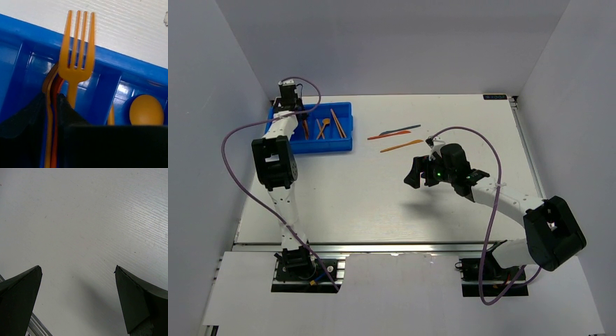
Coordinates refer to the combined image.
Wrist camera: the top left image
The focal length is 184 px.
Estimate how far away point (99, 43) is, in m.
0.207
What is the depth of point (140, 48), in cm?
20.9
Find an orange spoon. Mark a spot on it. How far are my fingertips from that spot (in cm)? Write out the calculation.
Where the fingertips would meet: at (50, 97), depth ≈ 14.9 cm
Orange spoon: at (147, 110), depth ≈ 19.3 cm
Ahead = object depth − fingertip depth = 19.3 − 14.9 = 4.4 cm
Right of the fingertips ≈ 10.0 cm
Down from the fingertips ≈ 1.9 cm
Distance = √(ahead² + right² + down²) = √(4.4² + 10.0² + 1.9²) = 11.1 cm
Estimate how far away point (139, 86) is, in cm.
19.9
